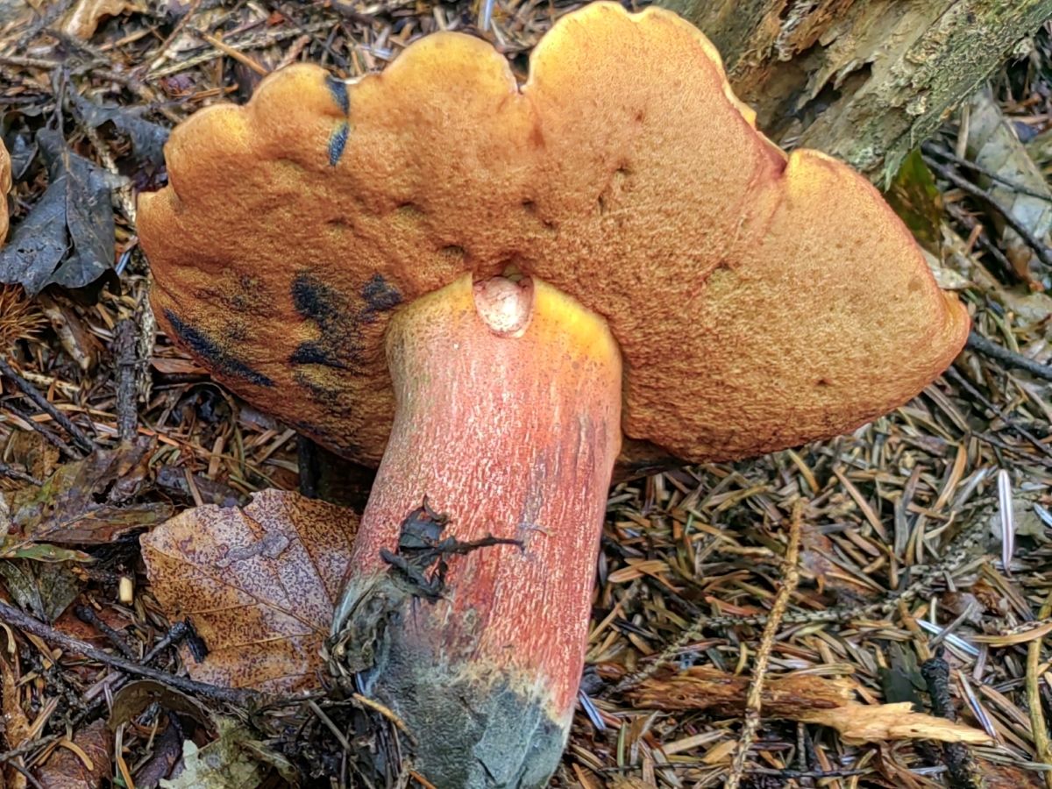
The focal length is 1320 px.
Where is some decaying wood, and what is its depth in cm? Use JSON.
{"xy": [799, 704], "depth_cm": 29.7}
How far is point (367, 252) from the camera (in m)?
0.267
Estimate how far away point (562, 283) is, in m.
0.272
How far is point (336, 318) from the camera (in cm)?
28.8
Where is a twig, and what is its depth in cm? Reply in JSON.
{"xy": [827, 612], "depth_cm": 31.4}
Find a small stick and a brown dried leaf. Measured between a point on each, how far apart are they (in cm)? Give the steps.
Small stick: pixel (126, 380), depth ≈ 32.4 cm
Brown dried leaf: pixel (254, 585), depth ≈ 29.7 cm
Difference across the image ≈ 6.0 cm
Depth difference = 32.4 - 29.7 = 2.7 cm
Total distance = √(difference across the image² + depth difference²) = √(6.0² + 2.7²) = 6.6 cm
